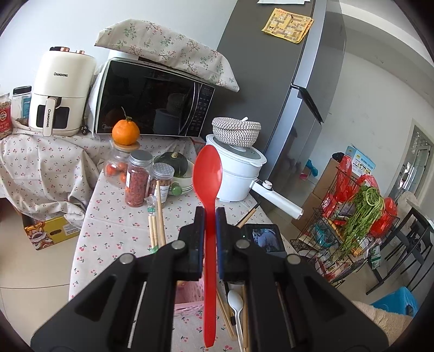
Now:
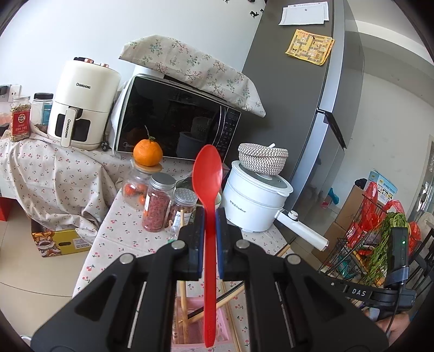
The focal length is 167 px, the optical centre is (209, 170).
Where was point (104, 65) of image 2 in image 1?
[80, 52]
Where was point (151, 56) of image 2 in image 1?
[125, 40]
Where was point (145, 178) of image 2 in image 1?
[125, 157]
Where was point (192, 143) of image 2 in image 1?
[168, 119]
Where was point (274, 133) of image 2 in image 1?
[248, 106]
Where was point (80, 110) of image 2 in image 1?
[59, 98]
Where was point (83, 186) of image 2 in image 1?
[67, 172]
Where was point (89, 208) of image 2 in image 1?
[74, 193]
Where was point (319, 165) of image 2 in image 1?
[295, 138]
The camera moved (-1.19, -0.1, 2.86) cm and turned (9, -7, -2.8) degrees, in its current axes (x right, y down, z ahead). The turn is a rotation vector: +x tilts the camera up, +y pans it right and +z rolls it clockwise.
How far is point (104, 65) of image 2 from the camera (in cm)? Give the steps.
Same point in image 1: (80, 52)
Lens distortion: too large to triangulate
Estimated depth ≈ 39.9 cm
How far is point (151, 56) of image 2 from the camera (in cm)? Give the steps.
Same point in image 1: (125, 40)
Lens distortion: too large to triangulate
Estimated depth ≈ 35.6 cm
